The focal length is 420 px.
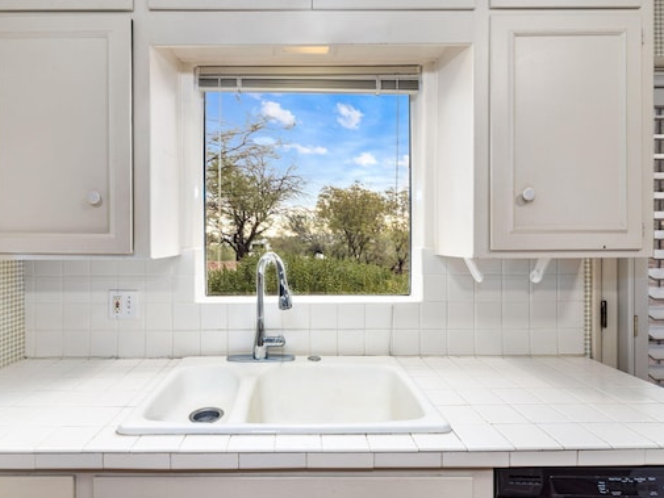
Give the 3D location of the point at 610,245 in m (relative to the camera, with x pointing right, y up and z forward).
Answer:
(0.82, 0.01, 1.30)

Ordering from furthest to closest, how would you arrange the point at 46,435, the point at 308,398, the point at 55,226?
1. the point at 308,398
2. the point at 55,226
3. the point at 46,435

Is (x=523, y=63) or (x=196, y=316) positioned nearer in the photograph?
(x=523, y=63)

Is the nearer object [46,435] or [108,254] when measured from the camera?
[46,435]

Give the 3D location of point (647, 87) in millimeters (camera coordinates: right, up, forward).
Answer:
(926, 479, 1300)

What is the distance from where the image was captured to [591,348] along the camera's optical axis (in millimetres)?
1687

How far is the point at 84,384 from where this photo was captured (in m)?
1.27

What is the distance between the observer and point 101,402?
1.13 m

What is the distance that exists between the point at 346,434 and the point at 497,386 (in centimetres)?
57

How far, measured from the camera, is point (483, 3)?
49.5 inches

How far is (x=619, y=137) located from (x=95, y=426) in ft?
5.38

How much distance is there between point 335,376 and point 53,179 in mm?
1093

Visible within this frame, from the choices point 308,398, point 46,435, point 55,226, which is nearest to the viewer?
point 46,435

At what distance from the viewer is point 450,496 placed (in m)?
0.99

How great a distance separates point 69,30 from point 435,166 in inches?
50.5

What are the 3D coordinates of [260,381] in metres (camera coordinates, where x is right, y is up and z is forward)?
(-0.25, -0.46, 1.45)

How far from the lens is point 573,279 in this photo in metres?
1.68

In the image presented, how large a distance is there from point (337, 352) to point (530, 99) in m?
1.06

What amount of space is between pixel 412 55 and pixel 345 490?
4.29 feet

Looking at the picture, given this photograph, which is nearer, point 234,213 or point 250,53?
point 250,53

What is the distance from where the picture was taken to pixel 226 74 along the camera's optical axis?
1.57 m

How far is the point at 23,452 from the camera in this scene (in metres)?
0.89

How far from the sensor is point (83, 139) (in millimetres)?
1166
